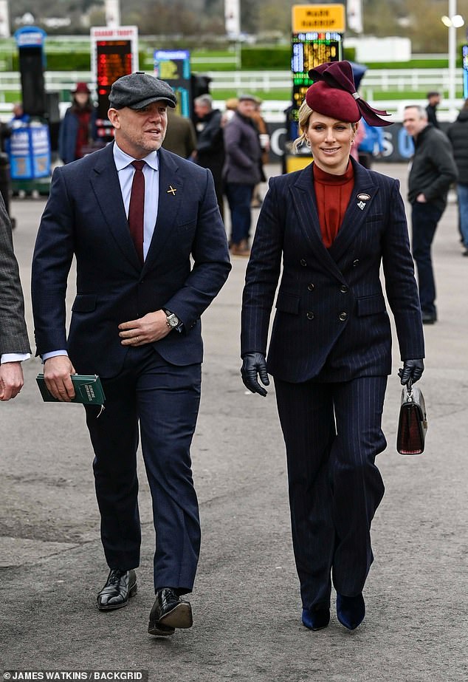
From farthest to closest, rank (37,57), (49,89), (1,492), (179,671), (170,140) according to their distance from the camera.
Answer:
(49,89), (37,57), (170,140), (1,492), (179,671)

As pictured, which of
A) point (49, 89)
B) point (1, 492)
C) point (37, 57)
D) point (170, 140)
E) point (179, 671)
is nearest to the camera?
point (179, 671)

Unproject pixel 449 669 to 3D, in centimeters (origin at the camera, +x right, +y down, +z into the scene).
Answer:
(72, 110, 435)

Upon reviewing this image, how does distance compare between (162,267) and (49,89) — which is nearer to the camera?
(162,267)

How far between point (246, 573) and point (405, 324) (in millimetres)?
1311

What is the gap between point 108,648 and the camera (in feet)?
14.9

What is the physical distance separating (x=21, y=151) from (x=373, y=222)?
20.0 meters

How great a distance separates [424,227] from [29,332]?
12.3ft

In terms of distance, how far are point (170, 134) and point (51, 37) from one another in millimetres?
66292

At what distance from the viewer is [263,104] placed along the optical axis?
40594 millimetres

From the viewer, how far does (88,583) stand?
17.4 ft

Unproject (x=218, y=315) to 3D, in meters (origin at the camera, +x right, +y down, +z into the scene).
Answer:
(-0.14, -0.23, 12.06)

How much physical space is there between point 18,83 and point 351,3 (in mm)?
22653

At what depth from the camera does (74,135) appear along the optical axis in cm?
2277

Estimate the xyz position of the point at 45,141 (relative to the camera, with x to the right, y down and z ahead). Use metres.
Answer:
(-3.58, -3.79, 24.62)

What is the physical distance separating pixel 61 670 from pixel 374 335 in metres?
1.62

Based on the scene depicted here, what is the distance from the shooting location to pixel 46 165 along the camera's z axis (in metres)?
24.8

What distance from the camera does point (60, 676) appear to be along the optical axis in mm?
4273

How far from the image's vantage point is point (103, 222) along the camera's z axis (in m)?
4.74

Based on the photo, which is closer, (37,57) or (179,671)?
(179,671)

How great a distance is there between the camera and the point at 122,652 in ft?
14.8

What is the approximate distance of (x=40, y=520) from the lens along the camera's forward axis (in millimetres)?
6254

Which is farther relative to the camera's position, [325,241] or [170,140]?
[170,140]
